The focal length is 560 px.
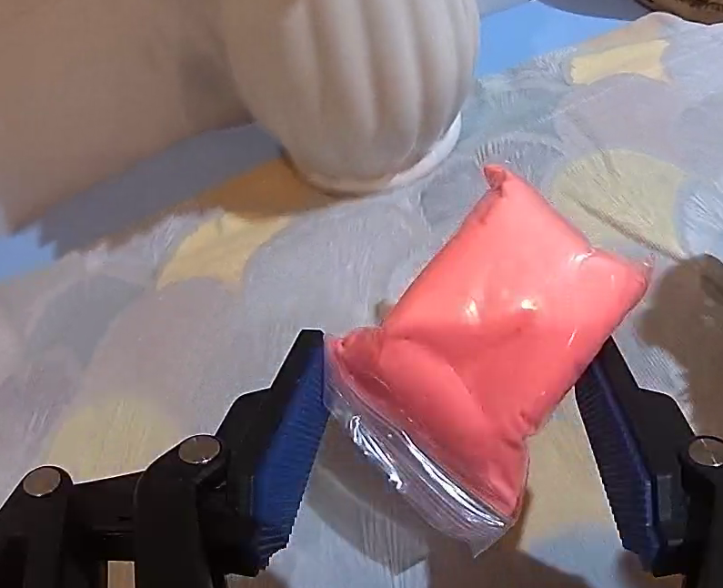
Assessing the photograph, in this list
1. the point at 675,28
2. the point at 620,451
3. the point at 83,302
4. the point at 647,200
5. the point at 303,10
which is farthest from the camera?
the point at 675,28

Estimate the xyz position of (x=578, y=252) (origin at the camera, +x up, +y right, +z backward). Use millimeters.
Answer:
(8, 45, -110)

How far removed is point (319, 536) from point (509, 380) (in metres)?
0.074

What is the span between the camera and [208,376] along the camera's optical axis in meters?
0.174

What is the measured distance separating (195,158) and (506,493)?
0.672 ft

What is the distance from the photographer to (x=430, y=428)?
10.4cm

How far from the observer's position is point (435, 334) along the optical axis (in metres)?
0.107

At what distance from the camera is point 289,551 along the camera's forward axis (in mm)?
141

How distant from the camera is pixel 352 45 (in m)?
0.149

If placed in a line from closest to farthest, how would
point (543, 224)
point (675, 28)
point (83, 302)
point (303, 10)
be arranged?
point (543, 224)
point (303, 10)
point (83, 302)
point (675, 28)

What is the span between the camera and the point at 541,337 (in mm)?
104

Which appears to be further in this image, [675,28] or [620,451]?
[675,28]

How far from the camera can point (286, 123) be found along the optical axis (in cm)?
18.0

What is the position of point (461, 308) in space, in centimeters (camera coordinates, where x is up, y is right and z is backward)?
(-0.3, 1.9, -10.8)

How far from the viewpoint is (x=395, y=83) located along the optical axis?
0.161m

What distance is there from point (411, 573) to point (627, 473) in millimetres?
74

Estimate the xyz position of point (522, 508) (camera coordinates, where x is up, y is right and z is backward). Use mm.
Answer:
(-58, 40, -136)

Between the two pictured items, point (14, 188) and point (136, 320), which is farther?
point (14, 188)

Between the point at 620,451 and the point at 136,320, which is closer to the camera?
the point at 620,451

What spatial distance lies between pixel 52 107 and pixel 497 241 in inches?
8.35

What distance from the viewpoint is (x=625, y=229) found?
0.171 m

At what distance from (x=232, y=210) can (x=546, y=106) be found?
0.446ft

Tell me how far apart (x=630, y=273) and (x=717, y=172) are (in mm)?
108
